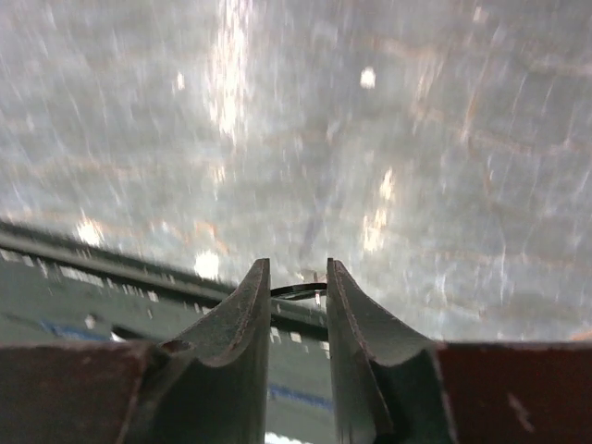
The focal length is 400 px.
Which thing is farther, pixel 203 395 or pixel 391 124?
pixel 391 124

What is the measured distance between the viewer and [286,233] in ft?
0.81

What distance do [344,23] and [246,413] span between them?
0.17 m

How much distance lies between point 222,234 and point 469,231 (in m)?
0.15

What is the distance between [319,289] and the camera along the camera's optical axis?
263 mm

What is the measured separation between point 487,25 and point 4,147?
0.926 feet

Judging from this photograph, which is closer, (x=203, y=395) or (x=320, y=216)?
(x=203, y=395)

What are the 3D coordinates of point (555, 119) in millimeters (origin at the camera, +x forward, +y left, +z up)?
(190, -127, 50)

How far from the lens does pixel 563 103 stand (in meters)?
0.19

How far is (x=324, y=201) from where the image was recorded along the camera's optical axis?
23.1cm

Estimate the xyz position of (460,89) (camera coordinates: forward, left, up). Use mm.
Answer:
(192, -80, 65)

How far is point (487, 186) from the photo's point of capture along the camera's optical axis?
21.1 cm

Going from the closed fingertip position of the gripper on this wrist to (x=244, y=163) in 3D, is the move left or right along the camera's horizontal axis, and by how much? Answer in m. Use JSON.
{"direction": "left", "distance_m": 0.031}

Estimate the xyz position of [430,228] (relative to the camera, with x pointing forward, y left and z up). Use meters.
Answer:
(0.228, -0.078, -0.004)

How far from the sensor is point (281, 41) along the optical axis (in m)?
0.20

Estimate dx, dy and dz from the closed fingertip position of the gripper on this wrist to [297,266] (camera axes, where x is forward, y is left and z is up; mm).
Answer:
(106, 1, -11)

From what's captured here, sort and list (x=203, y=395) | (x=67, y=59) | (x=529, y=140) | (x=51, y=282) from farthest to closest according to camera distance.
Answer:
(x=51, y=282)
(x=67, y=59)
(x=529, y=140)
(x=203, y=395)

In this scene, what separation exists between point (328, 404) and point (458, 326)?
12.1 centimetres

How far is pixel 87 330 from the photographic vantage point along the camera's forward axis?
314 mm

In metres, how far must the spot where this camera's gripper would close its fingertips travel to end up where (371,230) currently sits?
0.10

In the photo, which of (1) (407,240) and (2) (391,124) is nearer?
(2) (391,124)

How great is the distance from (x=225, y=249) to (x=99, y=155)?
94 mm

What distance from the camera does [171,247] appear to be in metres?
0.27

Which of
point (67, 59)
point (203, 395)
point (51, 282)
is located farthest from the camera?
point (51, 282)

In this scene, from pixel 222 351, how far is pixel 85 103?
0.21 meters

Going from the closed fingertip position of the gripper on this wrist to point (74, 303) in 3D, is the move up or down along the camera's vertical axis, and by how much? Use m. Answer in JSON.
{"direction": "down", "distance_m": 0.044}

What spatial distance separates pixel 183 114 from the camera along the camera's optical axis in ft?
0.73
